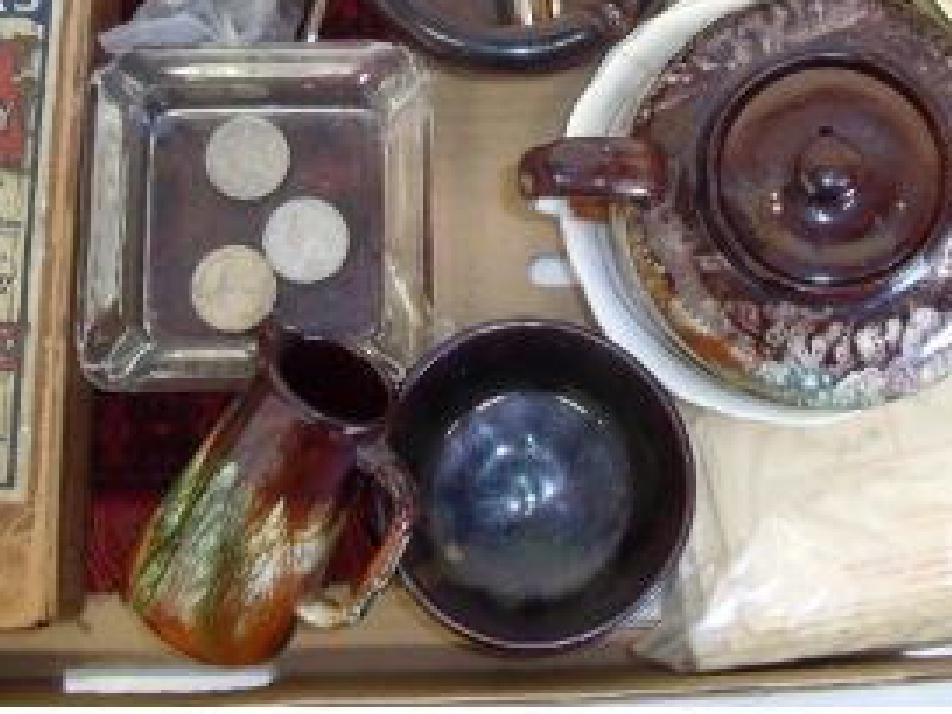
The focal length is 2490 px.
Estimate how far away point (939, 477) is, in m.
0.924
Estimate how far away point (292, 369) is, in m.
0.843
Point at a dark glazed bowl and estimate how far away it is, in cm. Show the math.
Position in the image: (540, 484)
Edge pixels: (526, 323), (554, 649)
Span in pixels = √((554 − 526)² + (649 − 323)²) = 327 px
Real span ≈ 12.1 cm
Distance = focal length × real span ÷ span in pixels = 2490 × 12.1 ÷ 327 = 92.1 cm
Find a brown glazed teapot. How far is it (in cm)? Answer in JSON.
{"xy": [838, 194], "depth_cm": 80.8}
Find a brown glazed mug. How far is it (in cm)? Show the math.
Position in the image: (274, 509)
Edge pixels: (190, 652), (362, 355)
Span in pixels = √((362 − 190)² + (652 − 355)²) = 343 px
Real span ≈ 11.4 cm
Distance = focal length × real span ÷ span in pixels = 2490 × 11.4 ÷ 343 = 82.8 cm
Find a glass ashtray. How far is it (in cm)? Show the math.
Position in the image: (253, 208)
Edge pixels: (78, 313), (428, 103)
Span in pixels = √((428 − 78)² + (313 − 103)²) = 408 px
Real span ≈ 15.6 cm
Distance = focal length × real span ÷ span in pixels = 2490 × 15.6 ÷ 408 = 95.2 cm
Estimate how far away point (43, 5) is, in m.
0.919
